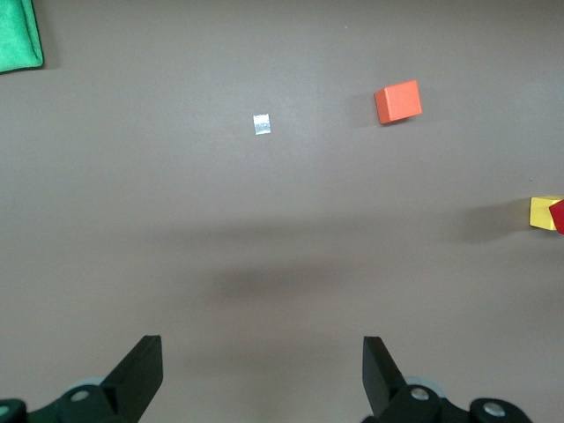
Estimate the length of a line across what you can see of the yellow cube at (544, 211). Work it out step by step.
Physical size ≈ 5.1 cm
Endpoints: (541, 227), (547, 197)
Size in pixels = √((547 − 541)² + (227 − 197)²) = 31 px
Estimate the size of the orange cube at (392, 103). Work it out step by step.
Physical size ≈ 6.2 cm
Endpoints: (377, 107), (419, 96)
Size in pixels = √((419 − 377)² + (107 − 96)²) = 43 px
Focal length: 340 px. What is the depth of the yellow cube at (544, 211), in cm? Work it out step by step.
Depth = focal length × physical size ÷ size in pixels = 340 × 5.1 ÷ 31 = 55.9 cm
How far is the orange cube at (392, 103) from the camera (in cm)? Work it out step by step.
Depth = focal length × physical size ÷ size in pixels = 340 × 6.2 ÷ 43 = 49.0 cm
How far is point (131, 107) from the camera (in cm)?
53.0
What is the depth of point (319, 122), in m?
0.546
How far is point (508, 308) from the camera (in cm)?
61.3
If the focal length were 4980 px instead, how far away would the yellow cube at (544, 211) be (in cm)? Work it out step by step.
Depth = focal length × physical size ÷ size in pixels = 4980 × 5.1 ÷ 31 = 819.3 cm
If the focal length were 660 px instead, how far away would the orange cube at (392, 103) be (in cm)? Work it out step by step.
Depth = focal length × physical size ÷ size in pixels = 660 × 6.2 ÷ 43 = 95.2 cm
